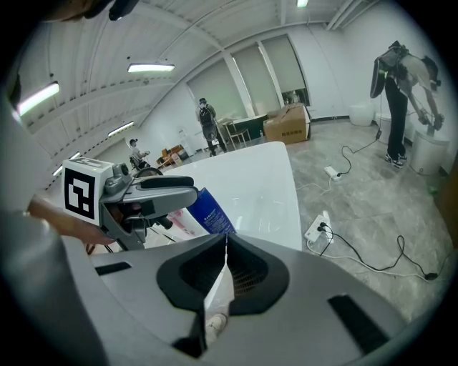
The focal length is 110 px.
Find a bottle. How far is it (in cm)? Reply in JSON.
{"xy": [209, 209], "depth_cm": 18.0}
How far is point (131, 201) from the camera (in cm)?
11.0
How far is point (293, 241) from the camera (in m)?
0.22
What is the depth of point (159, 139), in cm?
455.5
